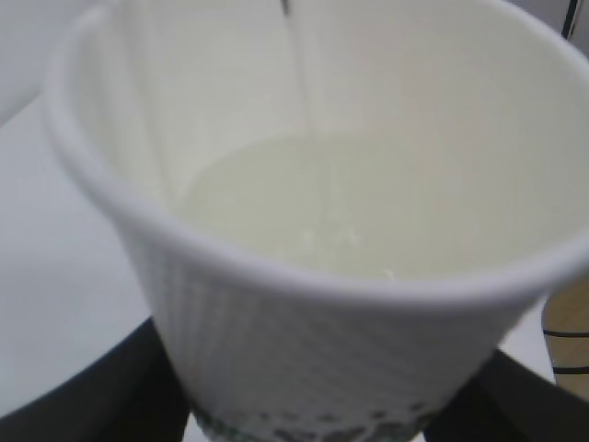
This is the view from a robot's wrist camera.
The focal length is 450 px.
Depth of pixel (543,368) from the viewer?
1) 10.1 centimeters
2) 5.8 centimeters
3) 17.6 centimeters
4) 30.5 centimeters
4)
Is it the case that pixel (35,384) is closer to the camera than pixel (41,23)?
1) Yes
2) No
1)
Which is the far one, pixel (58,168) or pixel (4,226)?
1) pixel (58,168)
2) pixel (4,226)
1)
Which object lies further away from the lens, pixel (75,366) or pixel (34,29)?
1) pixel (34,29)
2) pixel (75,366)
1)
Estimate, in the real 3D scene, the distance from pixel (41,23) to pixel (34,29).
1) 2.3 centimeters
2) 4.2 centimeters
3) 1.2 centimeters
3)
